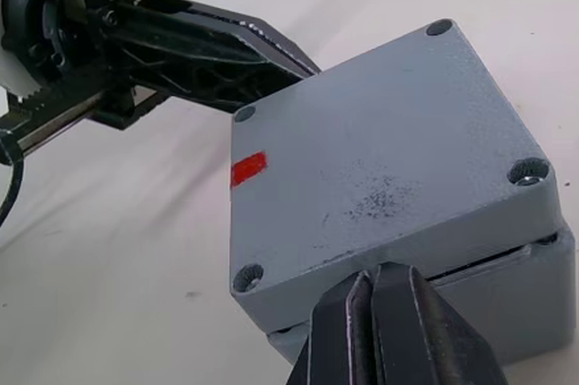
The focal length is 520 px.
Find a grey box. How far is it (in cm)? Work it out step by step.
Position in the image: (397, 156)
Edge pixels: (232, 192), (557, 192)
Size in pixels = 557 - 232 = 325 px
Actual size ~ 7.4 cm
Depth = focal length * actual size / size in pixels = 520 * 7.4 / 325 = 11.8 cm
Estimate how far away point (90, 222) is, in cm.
23.9
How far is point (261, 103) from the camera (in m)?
0.15
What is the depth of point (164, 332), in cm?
18.7
